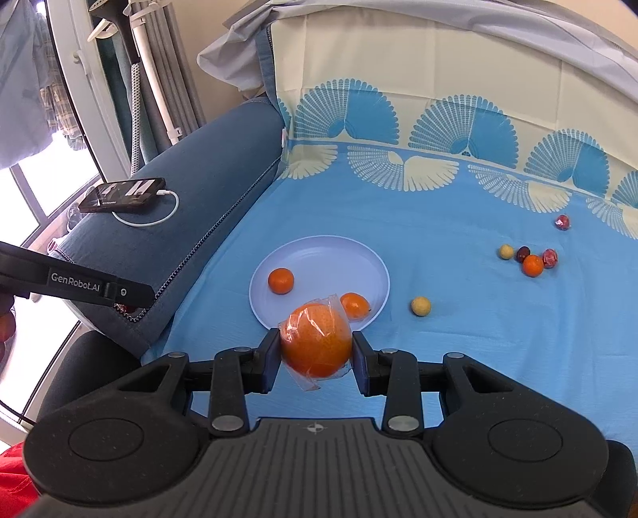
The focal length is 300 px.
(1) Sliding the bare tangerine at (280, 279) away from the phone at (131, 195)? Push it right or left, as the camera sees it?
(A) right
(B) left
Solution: (A)
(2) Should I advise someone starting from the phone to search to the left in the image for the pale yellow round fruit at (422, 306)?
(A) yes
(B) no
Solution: (B)
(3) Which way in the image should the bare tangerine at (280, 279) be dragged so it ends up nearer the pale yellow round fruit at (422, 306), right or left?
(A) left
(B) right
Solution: (B)
